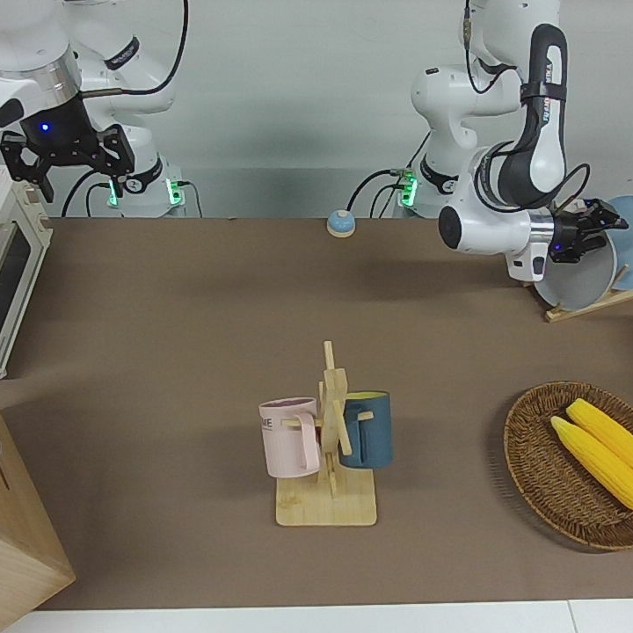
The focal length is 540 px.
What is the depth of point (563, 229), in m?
0.919
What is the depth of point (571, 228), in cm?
92.3
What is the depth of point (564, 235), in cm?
92.1
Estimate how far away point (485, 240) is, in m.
0.873
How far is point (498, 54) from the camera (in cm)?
83.7
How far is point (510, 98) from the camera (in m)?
1.166
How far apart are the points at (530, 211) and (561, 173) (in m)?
0.117
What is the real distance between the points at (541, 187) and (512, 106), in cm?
51.1
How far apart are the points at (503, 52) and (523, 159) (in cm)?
18.4
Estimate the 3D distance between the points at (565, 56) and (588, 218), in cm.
28.0
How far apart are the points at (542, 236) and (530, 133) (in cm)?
19.4
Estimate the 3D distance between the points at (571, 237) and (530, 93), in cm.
27.3
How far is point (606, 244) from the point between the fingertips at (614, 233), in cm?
2.5
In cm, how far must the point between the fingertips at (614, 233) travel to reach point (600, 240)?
2.7
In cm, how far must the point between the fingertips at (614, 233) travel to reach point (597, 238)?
3.0
